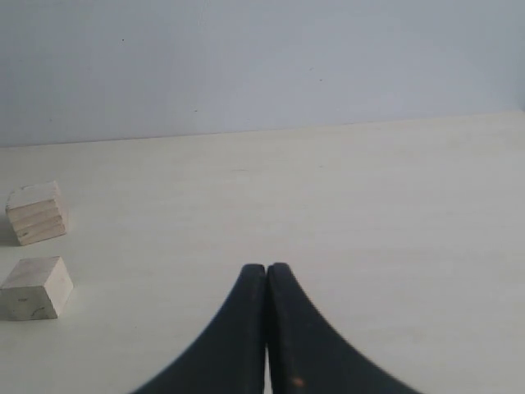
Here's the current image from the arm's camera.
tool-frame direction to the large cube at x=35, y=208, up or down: down
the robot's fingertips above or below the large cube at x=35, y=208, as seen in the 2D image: below
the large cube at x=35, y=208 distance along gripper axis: 12.5in
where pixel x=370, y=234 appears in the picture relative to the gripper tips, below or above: above
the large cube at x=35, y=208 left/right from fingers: 9.8in left
